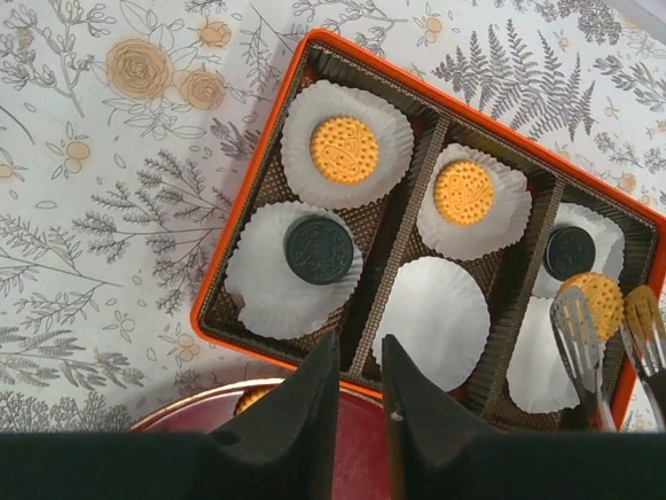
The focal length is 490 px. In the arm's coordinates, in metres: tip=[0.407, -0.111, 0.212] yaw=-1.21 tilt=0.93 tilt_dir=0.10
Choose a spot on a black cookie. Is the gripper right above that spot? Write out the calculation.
Black cookie: pixel (318, 237)
Where the gripper would land: (273, 312)
Error right in the image ~ 0.029 m
Error up in the image ~ 0.050 m
Image right, in the arm's axes = (cos(yaw), sin(yaw)) = (cos(-1.21), sin(-1.21)) = (0.353, -0.936)
Image up, in the arm's axes = (-sin(yaw), cos(yaw)) = (0.936, 0.353)
Move = error right * image right + error up * image up = 0.029 * (0.353, -0.936) + 0.050 * (0.936, 0.353) = (0.057, -0.009) m
Goal = tip + move = (0.407, -0.111) + (0.057, -0.009) = (0.464, -0.120) m
Distance to move = sqrt(0.057**2 + (-0.009)**2) = 0.058 m
Lined up (within 0.02 m)? 0.058 >= 0.02, so no
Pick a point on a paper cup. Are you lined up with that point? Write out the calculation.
Paper cup: pixel (287, 306)
Where the gripper would land: (273, 312)
Error right in the image ~ 0.010 m
Error up in the image ~ 0.003 m
Image right, in the arm's axes = (cos(yaw), sin(yaw)) = (cos(-1.21), sin(-1.21)) = (0.353, -0.936)
Image up, in the arm's axes = (-sin(yaw), cos(yaw)) = (0.936, 0.353)
Move = error right * image right + error up * image up = 0.010 * (0.353, -0.936) + 0.003 * (0.936, 0.353) = (0.006, -0.008) m
Goal = tip + move = (0.407, -0.111) + (0.006, -0.008) = (0.413, -0.119) m
Distance to move = sqrt(0.006**2 + (-0.008)**2) = 0.010 m
Lined up (within 0.02 m)? 0.010 < 0.02, so yes
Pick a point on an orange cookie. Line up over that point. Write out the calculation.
Orange cookie: pixel (344, 149)
Where the gripper would land: (273, 312)
Error right in the image ~ 0.049 m
Error up in the image ~ 0.112 m
Image right, in the arm's axes = (cos(yaw), sin(yaw)) = (cos(-1.21), sin(-1.21)) = (0.353, -0.936)
Image up, in the arm's axes = (-sin(yaw), cos(yaw)) = (0.936, 0.353)
Move = error right * image right + error up * image up = 0.049 * (0.353, -0.936) + 0.112 * (0.936, 0.353) = (0.122, -0.006) m
Goal = tip + move = (0.407, -0.111) + (0.122, -0.006) = (0.529, -0.117) m
Distance to move = sqrt(0.122**2 + (-0.006)**2) = 0.122 m
Lined up to begin with (within 0.02 m)? 0.122 >= 0.02, so no
